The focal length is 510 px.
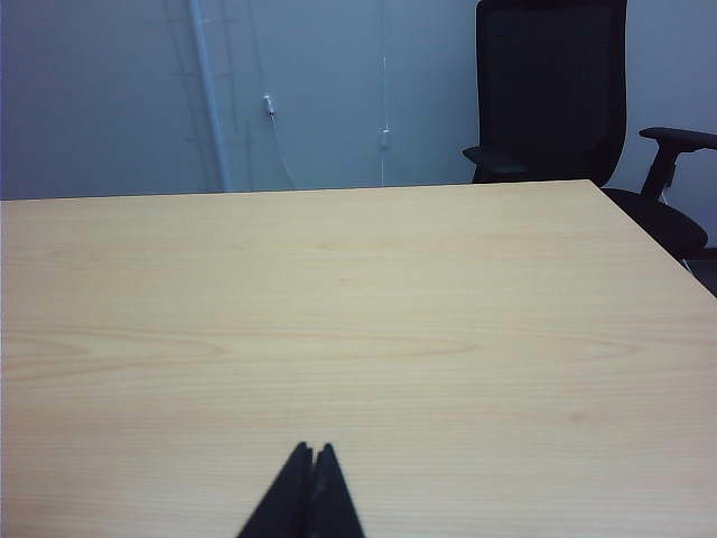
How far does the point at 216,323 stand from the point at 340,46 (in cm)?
149.8

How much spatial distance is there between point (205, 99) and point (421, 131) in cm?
77.2

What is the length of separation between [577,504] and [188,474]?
212mm

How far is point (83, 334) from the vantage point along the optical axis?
0.427 meters

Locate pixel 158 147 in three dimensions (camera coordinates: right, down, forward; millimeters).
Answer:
(-763, -443, 1891)

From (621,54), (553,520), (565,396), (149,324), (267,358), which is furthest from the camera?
(621,54)

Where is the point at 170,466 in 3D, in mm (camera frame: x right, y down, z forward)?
(-113, 116, 299)

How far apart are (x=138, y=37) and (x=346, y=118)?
2.436ft

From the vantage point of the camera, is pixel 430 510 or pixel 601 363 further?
pixel 601 363

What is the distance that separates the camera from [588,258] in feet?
1.626

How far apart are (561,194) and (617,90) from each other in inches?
40.86

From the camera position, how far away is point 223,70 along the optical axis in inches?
69.24

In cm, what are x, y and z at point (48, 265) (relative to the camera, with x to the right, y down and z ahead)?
(-33.9, -0.2, 54.9)

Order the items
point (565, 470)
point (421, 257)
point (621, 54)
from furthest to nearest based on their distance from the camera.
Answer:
point (621, 54) → point (421, 257) → point (565, 470)

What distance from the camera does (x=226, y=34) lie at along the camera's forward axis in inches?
67.21

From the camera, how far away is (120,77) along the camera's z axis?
1.780 meters

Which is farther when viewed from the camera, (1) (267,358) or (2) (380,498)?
(1) (267,358)

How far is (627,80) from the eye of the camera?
1648 mm

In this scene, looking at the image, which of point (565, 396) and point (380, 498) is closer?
point (380, 498)

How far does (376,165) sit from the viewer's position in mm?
1880

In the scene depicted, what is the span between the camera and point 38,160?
6.328 feet

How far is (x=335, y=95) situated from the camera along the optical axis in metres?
1.779

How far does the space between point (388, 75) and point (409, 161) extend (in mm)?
307
